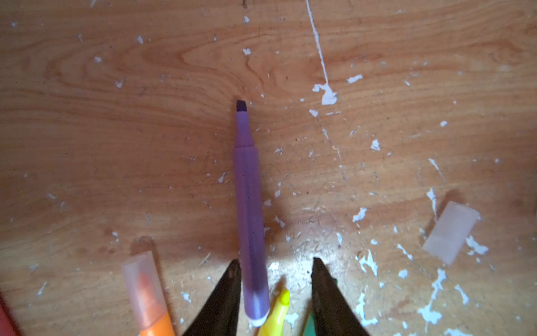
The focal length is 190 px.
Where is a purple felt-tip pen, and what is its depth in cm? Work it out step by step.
Position in the image: (249, 209)
Opposite edges: (236, 214), (262, 212)
Apparent span = sqrt((262 - 236)^2 + (214 - 212)^2) = 26 px
Physical span: about 1.6 cm
Distance from the camera = focal length * physical span / apparent span = 190 * 1.6 / 26 = 11.7 cm
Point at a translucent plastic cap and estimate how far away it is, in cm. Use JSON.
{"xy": [142, 276], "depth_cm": 10.9}
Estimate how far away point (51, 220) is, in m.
0.11
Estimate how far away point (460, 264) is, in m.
0.13
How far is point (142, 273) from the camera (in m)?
0.11
